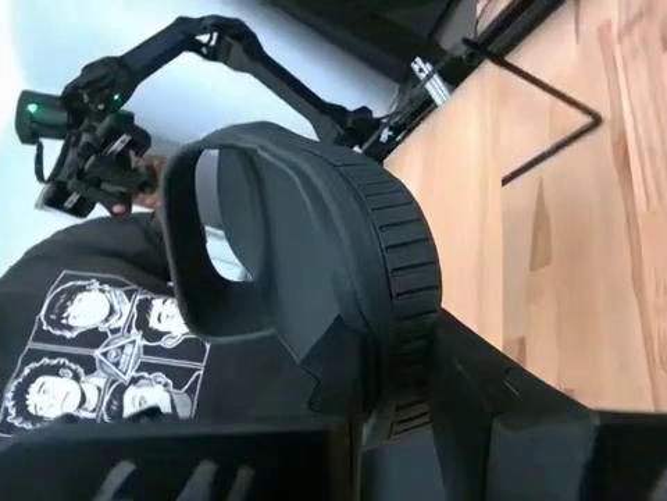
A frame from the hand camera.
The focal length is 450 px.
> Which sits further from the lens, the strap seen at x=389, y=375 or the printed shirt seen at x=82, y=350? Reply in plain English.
The printed shirt sits farther back.
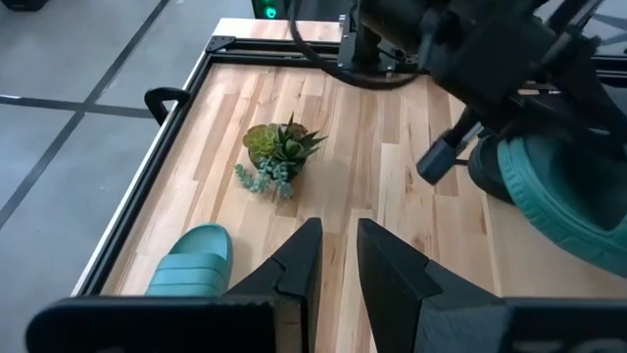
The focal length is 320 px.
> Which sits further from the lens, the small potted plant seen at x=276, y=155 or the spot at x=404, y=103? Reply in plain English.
The spot at x=404, y=103 sits farther back.
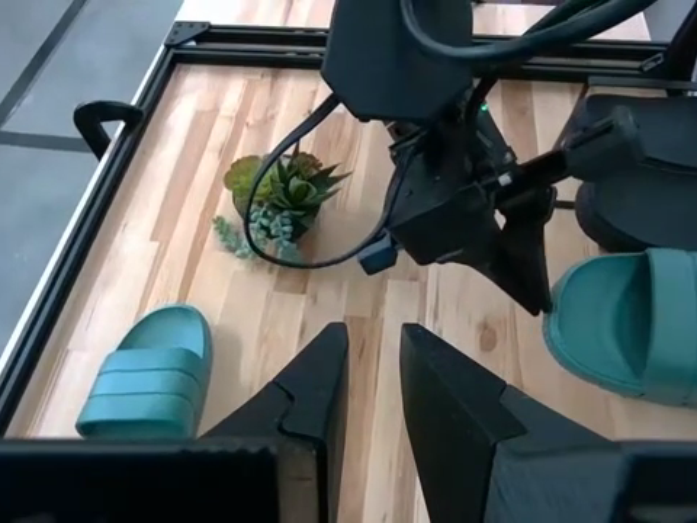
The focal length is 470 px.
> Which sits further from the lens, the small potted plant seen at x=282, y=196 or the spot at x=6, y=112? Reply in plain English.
The spot at x=6, y=112 sits farther back.
